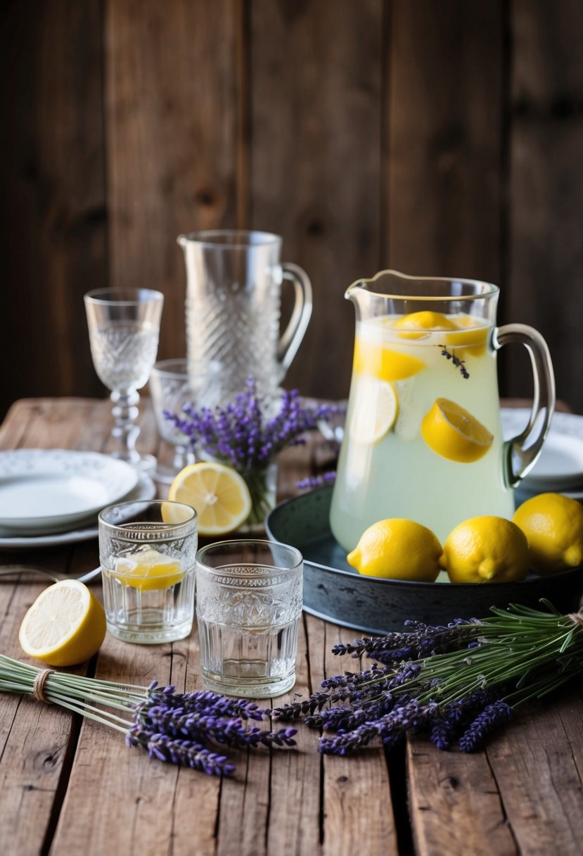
What is the depth value of the bundled lavender bunch at (251, 434)? A rough figure will do.
145 cm
What is the depth value of the surface at (27, 690)? A rough figure will do.
113 cm
What is the depth value of the crystal wine glass at (125, 357)? A rough figure will do.
158 cm
What is the depth value of the whole lemon at (397, 551)? A rough figure will do.
120 cm
What is the depth value of the clear glass jug at (432, 407)? A rough figure will do.
126 cm
What is the depth value of the surface at (143, 669)? A rough figure will do.
118 cm
The crystal wine glass at (125, 357) is how far from the bundled lavender bunch at (251, 434)? A rough figure will do.
20 cm
Between the clear glass jug at (432, 407) and the whole lemon at (397, 551), what's the distance? A rough figure will do.
13 cm
